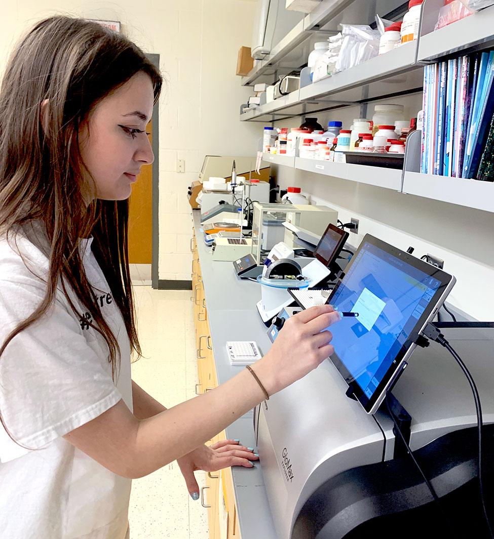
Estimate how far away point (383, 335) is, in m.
0.81
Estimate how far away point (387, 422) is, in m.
0.66
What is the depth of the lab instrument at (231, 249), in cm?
270.7
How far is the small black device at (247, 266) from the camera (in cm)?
235.0
